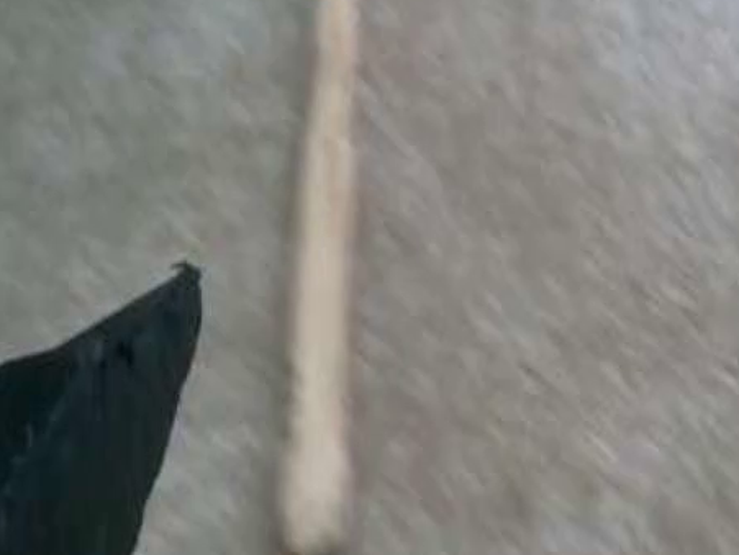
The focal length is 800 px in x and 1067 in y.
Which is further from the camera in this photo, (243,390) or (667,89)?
(667,89)

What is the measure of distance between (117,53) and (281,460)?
14.7 cm

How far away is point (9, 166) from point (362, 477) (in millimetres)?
141

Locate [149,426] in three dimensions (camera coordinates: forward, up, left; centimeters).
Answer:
(10.8, -1.5, 2.8)

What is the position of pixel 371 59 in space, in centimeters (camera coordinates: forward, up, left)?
(30.7, 6.2, -0.2)

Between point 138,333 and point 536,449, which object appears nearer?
point 138,333

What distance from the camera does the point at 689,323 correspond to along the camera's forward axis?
235mm

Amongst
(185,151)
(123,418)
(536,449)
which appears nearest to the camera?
(123,418)

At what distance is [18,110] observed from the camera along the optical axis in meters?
0.28

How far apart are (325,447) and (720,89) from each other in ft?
0.66

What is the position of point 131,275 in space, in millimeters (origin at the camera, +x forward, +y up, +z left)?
(241, 0, 68)

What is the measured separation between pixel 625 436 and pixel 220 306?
11.8 cm

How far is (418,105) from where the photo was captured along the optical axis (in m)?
0.29

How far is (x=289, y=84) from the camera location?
0.29 meters

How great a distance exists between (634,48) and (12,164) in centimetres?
23.1

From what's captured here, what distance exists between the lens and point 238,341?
0.23 meters

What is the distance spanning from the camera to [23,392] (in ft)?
0.30

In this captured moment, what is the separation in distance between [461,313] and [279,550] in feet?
0.25

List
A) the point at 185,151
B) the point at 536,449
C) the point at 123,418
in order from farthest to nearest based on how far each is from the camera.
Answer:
the point at 185,151 → the point at 536,449 → the point at 123,418

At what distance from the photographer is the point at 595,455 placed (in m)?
0.21

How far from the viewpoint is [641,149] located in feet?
0.92

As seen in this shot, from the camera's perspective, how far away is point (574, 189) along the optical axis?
266 millimetres

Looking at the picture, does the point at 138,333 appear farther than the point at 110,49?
No
